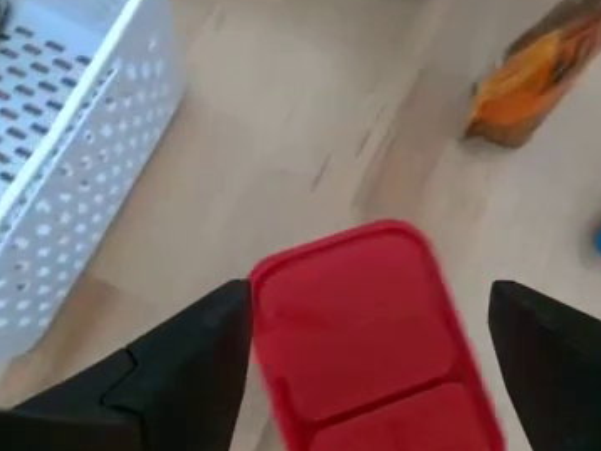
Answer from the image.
Does the hand's line of travel pass the red-lidded jar at (370, 364) at a distance of 0.03m or less?
Answer: Yes
Tell me how far into the scene the red-lidded jar at (370, 364) sits, measured from the camera. Answer in m. Tell me briefly.
Answer: The red-lidded jar at (370, 364) appears at a camera distance of 0.121m.
